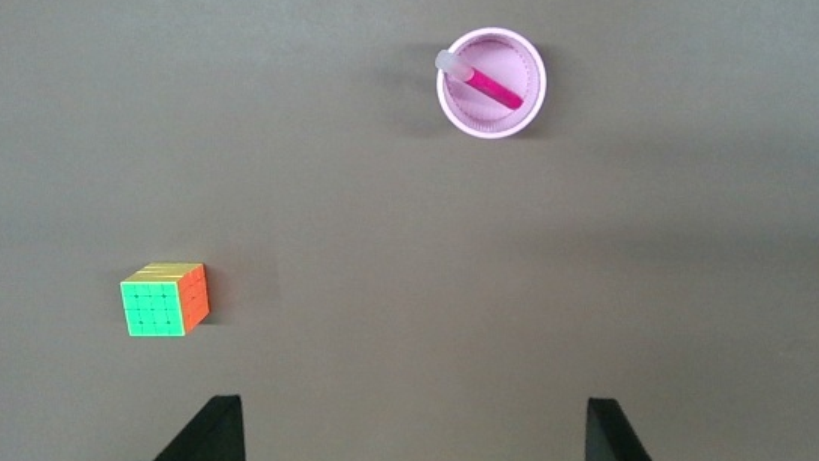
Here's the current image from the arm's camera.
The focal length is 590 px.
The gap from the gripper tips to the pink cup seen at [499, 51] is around 18 inches.
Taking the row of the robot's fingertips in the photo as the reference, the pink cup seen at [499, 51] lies above it.
